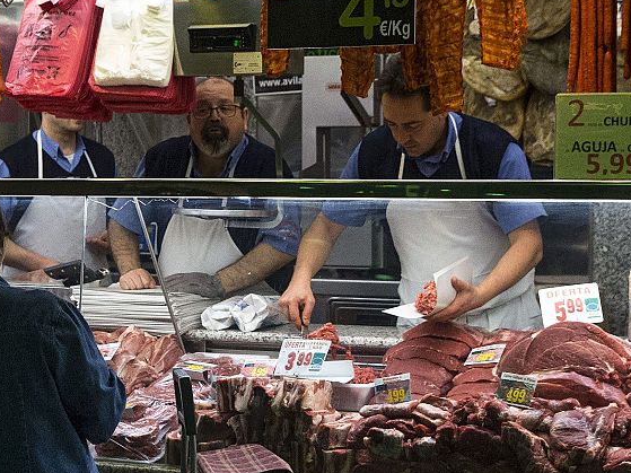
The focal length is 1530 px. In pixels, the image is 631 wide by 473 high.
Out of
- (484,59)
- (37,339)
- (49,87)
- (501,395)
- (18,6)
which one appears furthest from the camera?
(18,6)

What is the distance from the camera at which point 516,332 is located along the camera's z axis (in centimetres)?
469

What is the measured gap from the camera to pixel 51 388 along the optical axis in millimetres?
3590

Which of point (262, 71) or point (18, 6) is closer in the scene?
point (262, 71)

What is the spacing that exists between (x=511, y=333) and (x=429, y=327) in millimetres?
242

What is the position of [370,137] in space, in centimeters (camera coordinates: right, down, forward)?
(21, -39, 611)

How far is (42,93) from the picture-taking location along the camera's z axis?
6.21 metres

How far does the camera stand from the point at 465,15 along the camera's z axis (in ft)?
17.2

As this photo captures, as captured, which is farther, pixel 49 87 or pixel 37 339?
pixel 49 87

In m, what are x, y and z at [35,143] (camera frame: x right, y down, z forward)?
(-1.29, -0.43, 7.05)

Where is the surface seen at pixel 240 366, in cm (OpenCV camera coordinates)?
(-22, 39, 465)

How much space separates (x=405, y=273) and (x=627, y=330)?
0.66 meters

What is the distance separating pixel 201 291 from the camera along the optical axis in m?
4.80

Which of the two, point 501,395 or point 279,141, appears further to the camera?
point 279,141

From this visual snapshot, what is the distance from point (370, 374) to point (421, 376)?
0.15 metres

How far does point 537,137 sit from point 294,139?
1.25 metres

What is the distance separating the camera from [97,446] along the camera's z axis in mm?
4406

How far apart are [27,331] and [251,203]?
1.18 m

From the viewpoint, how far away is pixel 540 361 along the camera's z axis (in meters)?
4.50

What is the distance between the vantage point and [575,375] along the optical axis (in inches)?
173

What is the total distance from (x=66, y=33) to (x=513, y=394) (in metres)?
2.81

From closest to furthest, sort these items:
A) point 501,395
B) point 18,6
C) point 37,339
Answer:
point 37,339 < point 501,395 < point 18,6

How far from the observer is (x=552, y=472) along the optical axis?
4003 millimetres
